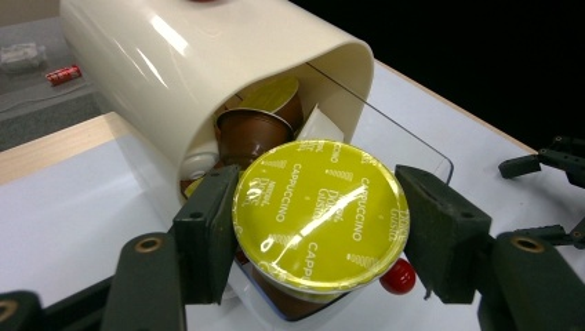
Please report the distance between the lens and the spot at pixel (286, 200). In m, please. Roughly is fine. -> 0.08 metres
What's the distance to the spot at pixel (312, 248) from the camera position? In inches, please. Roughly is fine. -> 3 inches
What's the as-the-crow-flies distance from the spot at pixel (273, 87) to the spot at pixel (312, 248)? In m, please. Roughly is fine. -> 0.16 metres
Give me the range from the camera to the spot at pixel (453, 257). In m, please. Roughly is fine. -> 0.07 metres
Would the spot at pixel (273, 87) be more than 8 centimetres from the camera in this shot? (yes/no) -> Yes
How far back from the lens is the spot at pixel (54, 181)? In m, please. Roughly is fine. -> 0.32 metres
